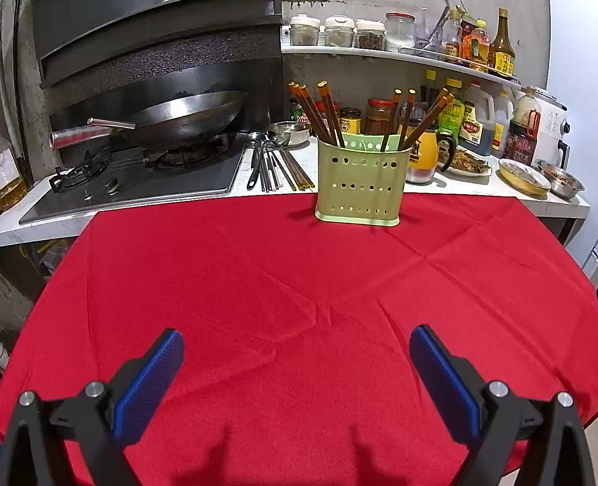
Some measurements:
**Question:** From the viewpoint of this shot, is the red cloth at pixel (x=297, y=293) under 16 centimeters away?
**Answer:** No

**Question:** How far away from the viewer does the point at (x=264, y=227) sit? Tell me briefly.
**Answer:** Close to 43.8 centimeters.

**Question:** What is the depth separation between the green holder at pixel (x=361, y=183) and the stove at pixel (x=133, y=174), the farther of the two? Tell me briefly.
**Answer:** Estimated 23.2 centimeters.

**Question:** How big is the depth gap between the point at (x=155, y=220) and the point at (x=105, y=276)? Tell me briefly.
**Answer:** Just about 11.2 centimeters.

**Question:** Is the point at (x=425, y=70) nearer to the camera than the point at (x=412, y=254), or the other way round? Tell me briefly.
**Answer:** Should be the point at (x=412, y=254).

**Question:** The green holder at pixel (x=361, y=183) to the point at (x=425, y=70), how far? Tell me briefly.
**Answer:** Approximately 65.6 centimeters.

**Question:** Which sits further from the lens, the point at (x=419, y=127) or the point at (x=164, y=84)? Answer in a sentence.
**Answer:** The point at (x=164, y=84) is more distant.

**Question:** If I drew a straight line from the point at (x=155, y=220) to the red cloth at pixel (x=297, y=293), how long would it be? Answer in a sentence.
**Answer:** They're about 30.8 centimeters apart.

